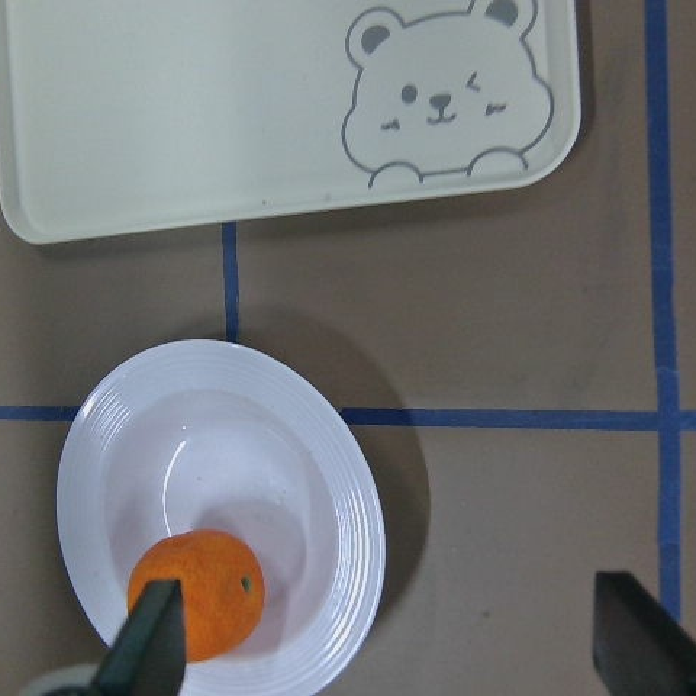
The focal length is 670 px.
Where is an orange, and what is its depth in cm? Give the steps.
Pixel: (213, 564)
Endpoints: (151, 546), (251, 632)
Size in pixels = √((251 - 151)² + (632 - 546)²) = 132 px
True size ≈ 7.5 cm
Depth = focal length × true size / size in pixels = 670 × 7.5 / 132 = 38.1 cm
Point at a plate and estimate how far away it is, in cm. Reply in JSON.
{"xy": [202, 434], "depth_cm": 42.3}
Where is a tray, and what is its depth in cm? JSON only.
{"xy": [152, 115], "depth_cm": 43.2}
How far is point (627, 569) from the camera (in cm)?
34.7
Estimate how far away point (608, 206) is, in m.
0.342
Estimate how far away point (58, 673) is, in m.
0.488
